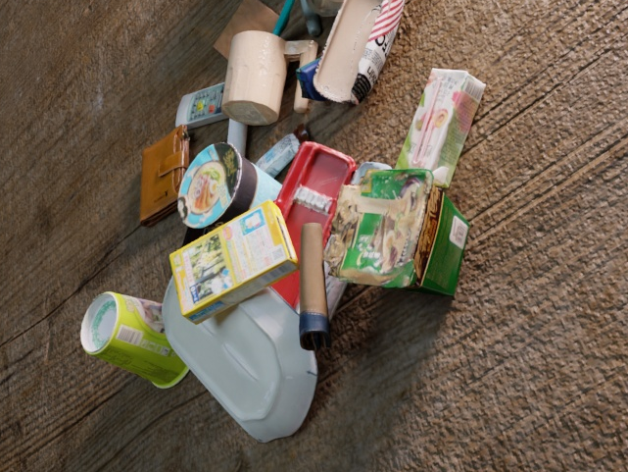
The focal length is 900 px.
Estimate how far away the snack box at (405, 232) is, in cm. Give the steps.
Edges: (327, 240), (467, 240)
True size ≈ 13.9 cm
Apparent size = 467 − 327 = 140 px
Depth = focal length × true size ÷ apparent size = 900 × 13.9 ÷ 140 = 89.4 cm
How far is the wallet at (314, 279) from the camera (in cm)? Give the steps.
Edges: (313, 222), (314, 351)
True size ≈ 13.3 cm
Apparent size = √((314 − 313)² + (351 − 222)²) = 129 px
Depth = focal length × true size ÷ apparent size = 900 × 13.3 ÷ 129 = 92.8 cm
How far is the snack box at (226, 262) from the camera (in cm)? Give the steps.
Edges: (176, 293), (288, 233)
True size ≈ 14.2 cm
Apparent size = √((288 − 176)² + (293 − 233)²) = 127 px
Depth = focal length × true size ÷ apparent size = 900 × 14.2 ÷ 127 = 100.6 cm
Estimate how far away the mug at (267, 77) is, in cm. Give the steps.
Edges: (270, 32), (256, 126)
True size ≈ 12.7 cm
Apparent size = √((270 − 256)² + (126 − 32)²) = 95 px
Depth = focal length × true size ÷ apparent size = 900 × 12.7 ÷ 95 = 120.3 cm
